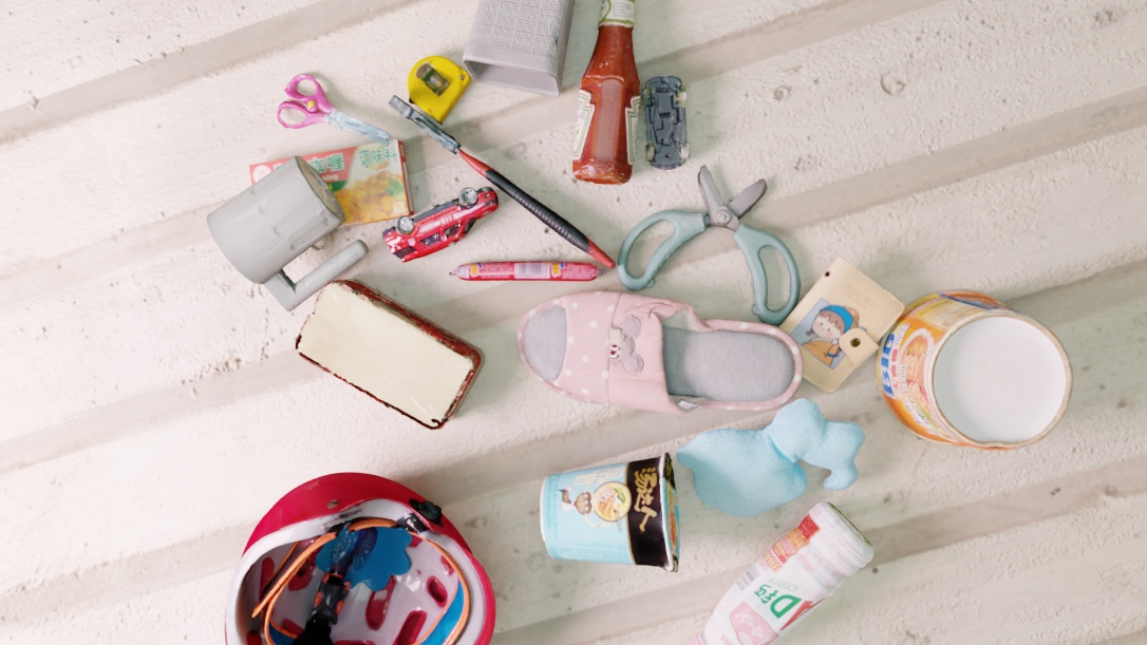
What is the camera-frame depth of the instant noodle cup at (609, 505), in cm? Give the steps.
Opposite edges: (539, 512), (678, 512)
Actual size across the line of sight ~ 13.1 cm
Size in the image = 678 - 539 = 139 px
Focal length ~ 970 px
Distance = focal length * actual size / size in the image = 970 * 13.1 / 139 = 91.4 cm
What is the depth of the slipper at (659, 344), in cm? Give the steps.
Opposite edges: (516, 335), (802, 375)
Actual size across the line of sight ~ 27.4 cm
Size in the image = sqrt((802 - 516)**2 + (375 - 335)**2) = 289 px
Distance = focal length * actual size / size in the image = 970 * 27.4 / 289 = 92.0 cm
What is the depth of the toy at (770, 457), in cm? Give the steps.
Opposite edges: (693, 487), (862, 430)
Actual size across the line of sight ~ 16.8 cm
Size in the image = sqrt((862 - 693)**2 + (487 - 430)**2) = 178 px
Distance = focal length * actual size / size in the image = 970 * 16.8 / 178 = 91.6 cm
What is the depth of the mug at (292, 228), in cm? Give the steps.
Opposite edges: (251, 185), (321, 289)
Actual size across the line of sight ~ 12.0 cm
Size in the image = sqrt((321 - 251)**2 + (289 - 185)**2) = 125 px
Distance = focal length * actual size / size in the image = 970 * 12.0 / 125 = 93.1 cm
